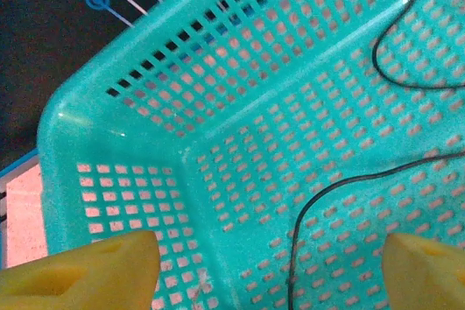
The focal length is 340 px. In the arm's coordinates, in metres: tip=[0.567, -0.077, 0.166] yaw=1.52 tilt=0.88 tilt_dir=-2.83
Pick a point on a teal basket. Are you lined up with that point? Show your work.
Teal basket: pixel (242, 99)
Going straight down, the gripper lands at: (357, 247)
Error right in the image ≈ -0.081 m
Error up in the image ≈ 0.111 m
Image right, in the arm's axes = (cos(yaw), sin(yaw)) = (cos(1.52), sin(1.52)) = (0.051, 0.999)
Image up, in the arm's axes = (-sin(yaw), cos(yaw)) = (-0.999, 0.051)
Move = error right * image right + error up * image up = -0.081 * (0.051, 0.999) + 0.111 * (-0.999, 0.051) = (-0.115, -0.075) m
New position = tip + move = (0.567, -0.077) + (-0.115, -0.075) = (0.452, -0.152) m
Distance to move = sqrt((-0.115)^2 + (-0.075)^2) = 0.137 m
Lined up (within 0.02 m)? 0.137 >= 0.02, so no
